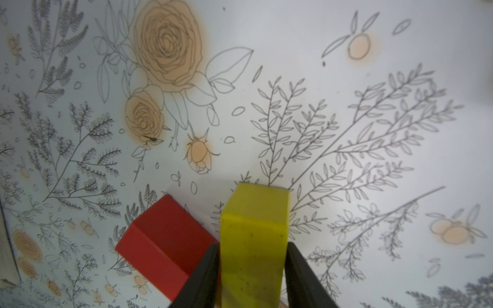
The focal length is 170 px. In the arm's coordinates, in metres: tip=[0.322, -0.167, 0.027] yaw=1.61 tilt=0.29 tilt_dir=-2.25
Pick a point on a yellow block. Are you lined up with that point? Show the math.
Yellow block: pixel (255, 229)
Spot straight below the gripper: (249, 250)
Gap right in the image ≈ 0.006 m
Gap up in the image ≈ 0.025 m
Image right, in the arm's axes = (cos(yaw), sin(yaw)) = (cos(1.61), sin(1.61)) = (-0.039, 0.999)
Image up, in the arm's axes = (-sin(yaw), cos(yaw)) = (-0.999, -0.039)
Move = gap right × image right + gap up × image up = 0.006 × (-0.039, 0.999) + 0.025 × (-0.999, -0.039) = (-0.025, 0.005) m
Goal = tip + move = (0.322, -0.167) + (-0.025, 0.005) = (0.297, -0.162) m
Length of the move = √((-0.025)² + 0.005²) = 0.025 m
Lined up (within 0.02 m)? 0.025 ≥ 0.02, so no
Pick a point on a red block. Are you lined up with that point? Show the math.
Red block: pixel (165, 234)
Spot straight below the gripper: (249, 250)
Gap right in the image ≈ -0.048 m
Gap up in the image ≈ 0.006 m
Image right, in the arm's axes = (cos(yaw), sin(yaw)) = (cos(1.61), sin(1.61)) = (-0.039, 0.999)
Image up, in the arm's axes = (-sin(yaw), cos(yaw)) = (-0.999, -0.039)
Move = gap right × image right + gap up × image up = -0.048 × (-0.039, 0.999) + 0.006 × (-0.999, -0.039) = (-0.004, -0.048) m
Goal = tip + move = (0.322, -0.167) + (-0.004, -0.048) = (0.318, -0.215) m
Length of the move = √((-0.004)² + (-0.048)²) = 0.048 m
Lined up (within 0.02 m)? 0.048 ≥ 0.02, so no
